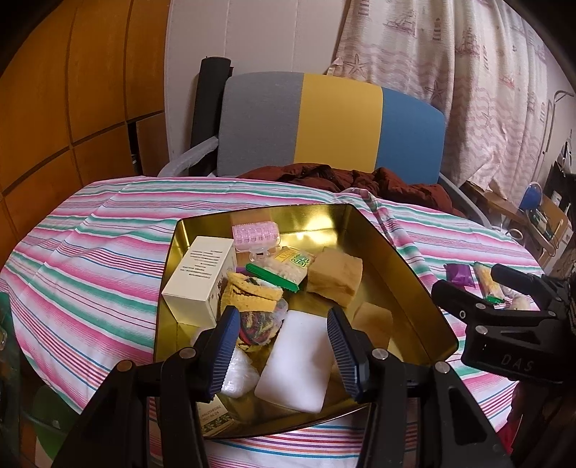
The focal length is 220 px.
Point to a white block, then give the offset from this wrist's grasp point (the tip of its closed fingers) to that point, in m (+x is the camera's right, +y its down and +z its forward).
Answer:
(299, 364), offset (0.014, 0.061, 0.041)

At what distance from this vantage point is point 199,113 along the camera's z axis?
94.8cm

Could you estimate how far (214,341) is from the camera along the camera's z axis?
8.4cm

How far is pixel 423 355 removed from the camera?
0.199 metres

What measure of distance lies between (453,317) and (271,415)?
27.5cm

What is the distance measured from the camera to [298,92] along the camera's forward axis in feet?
2.655

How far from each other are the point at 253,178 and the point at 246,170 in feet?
1.070

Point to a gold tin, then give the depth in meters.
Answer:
[393, 255], 0.261 meters

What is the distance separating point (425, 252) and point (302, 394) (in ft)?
1.152

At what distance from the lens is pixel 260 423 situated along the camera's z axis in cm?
15.0

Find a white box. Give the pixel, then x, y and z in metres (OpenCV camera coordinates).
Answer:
[198, 277], at (-0.083, 0.026, 0.207)

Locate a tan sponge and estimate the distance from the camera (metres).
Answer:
(335, 275), 0.244 metres

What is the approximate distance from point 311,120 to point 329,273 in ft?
2.826

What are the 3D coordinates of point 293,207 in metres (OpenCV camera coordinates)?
(0.016, -0.067, 0.332)

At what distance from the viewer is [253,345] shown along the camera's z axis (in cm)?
17.6

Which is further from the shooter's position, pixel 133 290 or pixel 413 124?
pixel 413 124

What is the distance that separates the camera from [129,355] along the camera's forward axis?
0.181 m

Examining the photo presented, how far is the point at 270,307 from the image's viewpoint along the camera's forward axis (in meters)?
0.187

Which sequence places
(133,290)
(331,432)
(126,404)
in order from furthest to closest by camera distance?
(133,290)
(331,432)
(126,404)

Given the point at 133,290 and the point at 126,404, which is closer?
the point at 126,404

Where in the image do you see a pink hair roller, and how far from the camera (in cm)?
[256, 232], 30.3 cm

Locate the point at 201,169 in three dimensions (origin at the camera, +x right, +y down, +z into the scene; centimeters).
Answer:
(-44.0, -44.3, 108.5)
